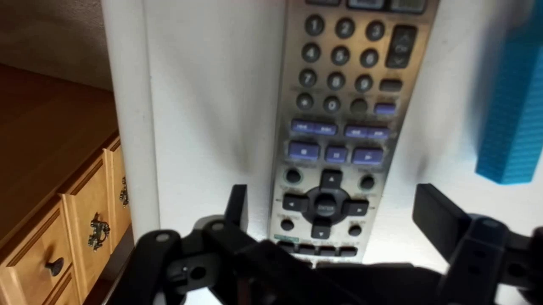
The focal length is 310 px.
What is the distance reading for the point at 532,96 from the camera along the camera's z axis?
110 millimetres

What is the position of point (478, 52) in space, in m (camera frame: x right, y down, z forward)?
(0.078, -0.039, 0.119)

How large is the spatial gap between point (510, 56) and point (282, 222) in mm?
115

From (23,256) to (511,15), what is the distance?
0.608 metres

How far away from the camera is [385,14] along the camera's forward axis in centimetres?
10.6

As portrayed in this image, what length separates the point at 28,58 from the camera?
0.827 m

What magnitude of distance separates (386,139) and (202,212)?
0.104m

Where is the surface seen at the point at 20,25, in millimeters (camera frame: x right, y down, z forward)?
(-636, -325, 784)

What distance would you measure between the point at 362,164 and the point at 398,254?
8.4 centimetres

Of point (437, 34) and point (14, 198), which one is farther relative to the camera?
point (14, 198)

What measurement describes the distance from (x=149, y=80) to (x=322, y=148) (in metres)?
0.080

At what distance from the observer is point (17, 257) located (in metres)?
0.449

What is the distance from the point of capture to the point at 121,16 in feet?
0.394

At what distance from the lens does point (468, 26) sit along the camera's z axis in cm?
11.4

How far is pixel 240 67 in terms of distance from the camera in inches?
4.99

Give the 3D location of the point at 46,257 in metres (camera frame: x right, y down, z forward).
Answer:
(-0.381, 0.173, 0.521)

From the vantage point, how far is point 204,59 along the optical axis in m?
0.126

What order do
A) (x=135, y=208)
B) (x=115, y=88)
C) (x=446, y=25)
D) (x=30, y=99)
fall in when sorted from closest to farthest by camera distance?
(x=446, y=25)
(x=115, y=88)
(x=135, y=208)
(x=30, y=99)

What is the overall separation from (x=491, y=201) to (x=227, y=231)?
0.137m

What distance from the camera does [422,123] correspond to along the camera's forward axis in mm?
137

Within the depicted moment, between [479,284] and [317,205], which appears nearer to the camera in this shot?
[479,284]

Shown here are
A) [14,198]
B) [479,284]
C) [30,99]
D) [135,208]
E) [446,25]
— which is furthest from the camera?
[30,99]
